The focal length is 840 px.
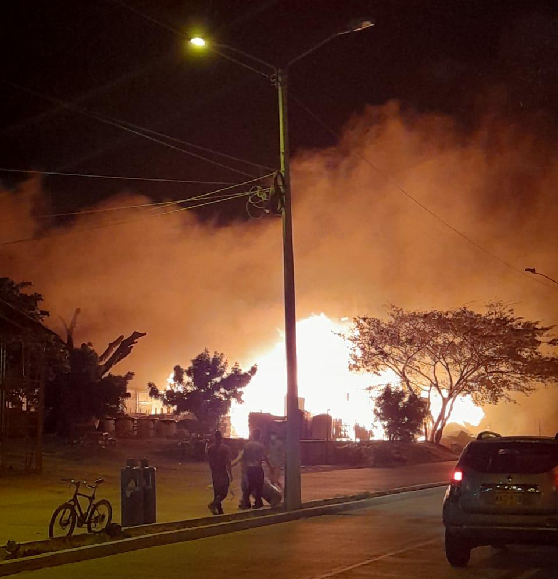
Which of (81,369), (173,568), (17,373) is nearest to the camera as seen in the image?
(173,568)

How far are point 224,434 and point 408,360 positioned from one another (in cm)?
1251

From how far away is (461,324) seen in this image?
45.8 meters

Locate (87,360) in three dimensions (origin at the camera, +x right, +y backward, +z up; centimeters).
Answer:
(-963, -4234, -357)

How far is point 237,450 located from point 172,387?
16.7 metres

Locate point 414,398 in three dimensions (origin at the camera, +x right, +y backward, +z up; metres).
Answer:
(6.82, -42.28, -5.46)

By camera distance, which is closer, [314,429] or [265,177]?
[265,177]

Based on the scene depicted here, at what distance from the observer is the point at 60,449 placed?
112 feet

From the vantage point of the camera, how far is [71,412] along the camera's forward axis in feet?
137

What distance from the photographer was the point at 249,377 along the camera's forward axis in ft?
167

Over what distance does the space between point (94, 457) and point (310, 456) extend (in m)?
9.43

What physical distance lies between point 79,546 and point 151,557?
1.00m

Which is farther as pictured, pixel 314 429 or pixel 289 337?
pixel 314 429

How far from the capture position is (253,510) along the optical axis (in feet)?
53.7

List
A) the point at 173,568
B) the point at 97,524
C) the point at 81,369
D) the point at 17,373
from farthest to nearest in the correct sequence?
the point at 81,369 → the point at 17,373 → the point at 97,524 → the point at 173,568

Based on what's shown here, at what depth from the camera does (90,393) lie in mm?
42406

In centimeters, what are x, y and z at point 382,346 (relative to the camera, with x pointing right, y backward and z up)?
(588, -4775, -326)

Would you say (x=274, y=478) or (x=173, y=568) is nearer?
(x=173, y=568)

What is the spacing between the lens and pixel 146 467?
14.0 m

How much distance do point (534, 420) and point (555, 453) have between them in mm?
59192

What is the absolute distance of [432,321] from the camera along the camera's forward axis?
152 ft

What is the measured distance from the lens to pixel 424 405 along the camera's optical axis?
42.3 m

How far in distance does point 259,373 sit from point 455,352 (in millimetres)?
13971
